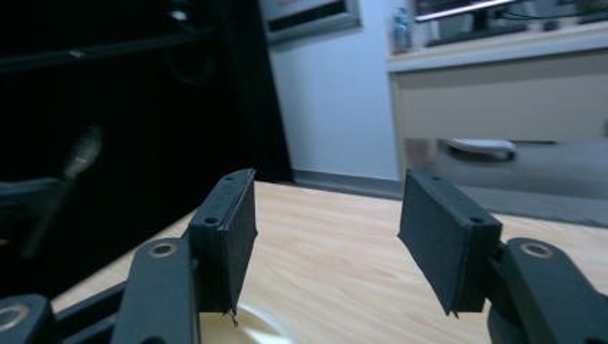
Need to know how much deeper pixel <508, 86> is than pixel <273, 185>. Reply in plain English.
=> Seen from the camera, pixel <508, 86> lies further off than pixel <273, 185> by about 0.48m.
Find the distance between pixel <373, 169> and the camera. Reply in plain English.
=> Pixel <373, 169> appears at a camera distance of 1.78m.
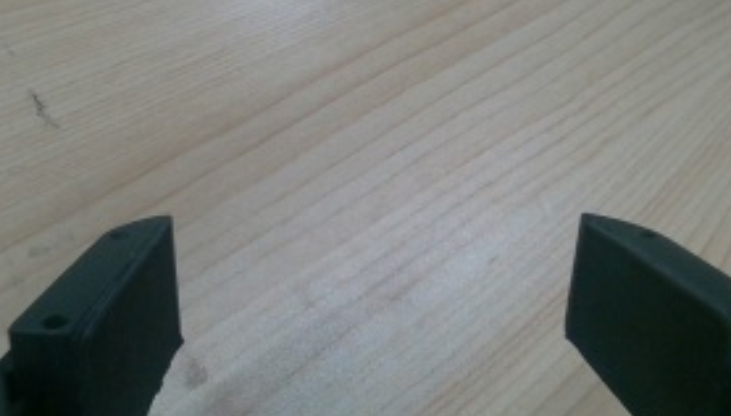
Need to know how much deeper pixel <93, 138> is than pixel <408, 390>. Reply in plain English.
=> Seen from the camera, pixel <93, 138> lies further off than pixel <408, 390> by about 0.03m.
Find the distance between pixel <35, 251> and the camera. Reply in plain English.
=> Pixel <35, 251> appears at a camera distance of 0.15m.
